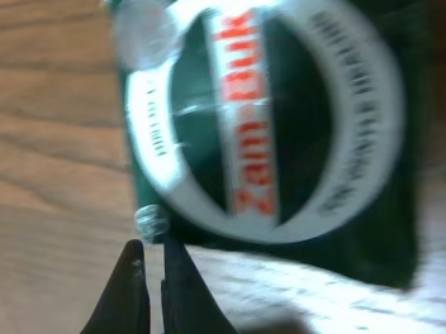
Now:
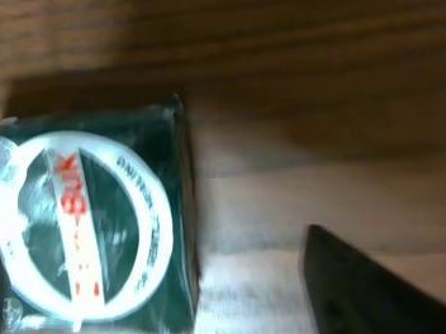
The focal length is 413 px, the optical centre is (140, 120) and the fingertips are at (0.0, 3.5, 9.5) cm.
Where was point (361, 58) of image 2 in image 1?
out of view
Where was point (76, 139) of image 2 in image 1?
out of view
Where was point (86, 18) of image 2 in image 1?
out of view
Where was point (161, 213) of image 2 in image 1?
[385, 97]
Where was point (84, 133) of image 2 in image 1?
out of view
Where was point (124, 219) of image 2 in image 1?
[321, 105]
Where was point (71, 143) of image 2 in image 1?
out of view
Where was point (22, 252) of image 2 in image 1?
[171, 148]
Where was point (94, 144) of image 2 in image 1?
out of view
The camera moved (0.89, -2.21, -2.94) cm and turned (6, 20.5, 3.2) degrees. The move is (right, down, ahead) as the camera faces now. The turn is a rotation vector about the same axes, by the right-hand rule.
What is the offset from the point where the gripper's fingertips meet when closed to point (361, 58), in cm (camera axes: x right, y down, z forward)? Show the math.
Same point in image 1: out of view, so can't triangulate
Depth by eye ≈ 11.8 cm
Right of the camera = (x - centre x) * depth / focal length = (361 - 140) * 11.8 / 413 = 6.3 cm
Down from the camera = (y - centre y) * depth / focal length = (58 - 120) * 11.8 / 413 = -1.8 cm
Offset = (right, down, depth) - fingertips = (6.3, -1.8, 11.8) - (0.0, 3.5, 9.5) = (6.3, -5.3, 2.3) cm
If I closed now, would that point be between the fingertips? no
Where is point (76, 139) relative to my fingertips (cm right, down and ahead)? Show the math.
Same point in image 1: out of view, so can't triangulate
Depth by eye ≈ 11.0 cm
Right of the camera = (x - centre x) * depth / focal length = (76 - 140) * 11.0 / 413 = -1.7 cm
Down from the camera = (y - centre y) * depth / focal length = (139 - 120) * 11.0 / 413 = 0.5 cm
Offset = (right, down, depth) - fingertips = (-1.7, 0.5, 11.0) - (0.0, 3.5, 9.5) = (-1.7, -3.0, 1.5) cm
If I closed now, would that point be between the fingertips? no
